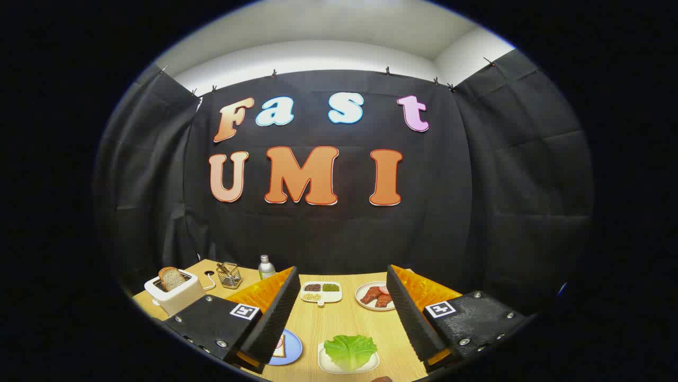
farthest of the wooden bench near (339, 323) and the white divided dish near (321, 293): the white divided dish
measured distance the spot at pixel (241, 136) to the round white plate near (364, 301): 42.8 inches
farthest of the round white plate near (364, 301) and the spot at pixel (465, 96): the spot at pixel (465, 96)
